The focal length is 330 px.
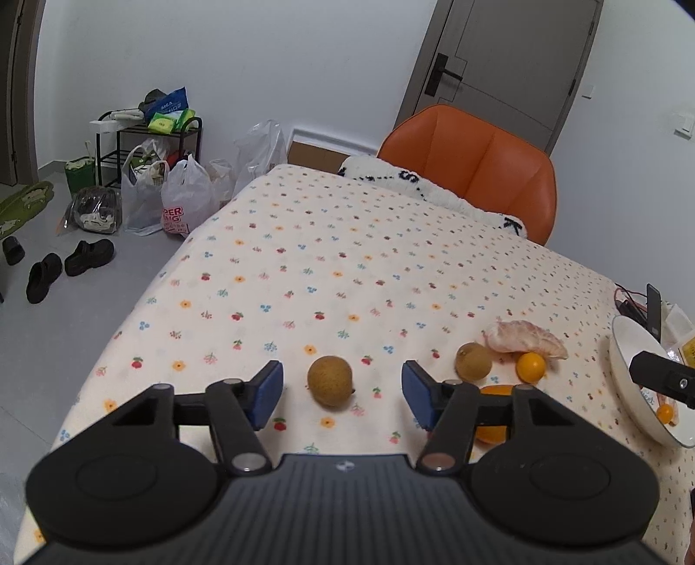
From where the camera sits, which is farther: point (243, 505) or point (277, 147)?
point (277, 147)

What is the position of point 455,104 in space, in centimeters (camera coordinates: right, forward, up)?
(55.6, 137.4, 94.4)

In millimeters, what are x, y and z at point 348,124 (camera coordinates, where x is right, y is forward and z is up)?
(16, 1500, 848)

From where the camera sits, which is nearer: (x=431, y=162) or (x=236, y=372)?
(x=236, y=372)

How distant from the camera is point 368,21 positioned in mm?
1150

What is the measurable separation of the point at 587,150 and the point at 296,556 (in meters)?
1.781

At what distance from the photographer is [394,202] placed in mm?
441

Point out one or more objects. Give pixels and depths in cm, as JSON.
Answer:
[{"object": "orange chair", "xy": [478, 165], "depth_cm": 76.5}, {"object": "table", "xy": [347, 243], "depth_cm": 31.7}]

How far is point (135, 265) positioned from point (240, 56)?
1.145 meters

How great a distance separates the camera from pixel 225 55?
4.112ft

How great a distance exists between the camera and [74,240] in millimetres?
1149

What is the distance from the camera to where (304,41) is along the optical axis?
122.6 cm

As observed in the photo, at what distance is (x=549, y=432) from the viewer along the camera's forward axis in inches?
2.42

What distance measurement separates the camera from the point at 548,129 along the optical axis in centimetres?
137.2

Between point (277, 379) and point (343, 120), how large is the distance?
162.3 centimetres

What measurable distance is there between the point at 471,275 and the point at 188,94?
177.8cm

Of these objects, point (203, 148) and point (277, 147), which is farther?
point (203, 148)

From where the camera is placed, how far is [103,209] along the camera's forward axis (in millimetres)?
1228
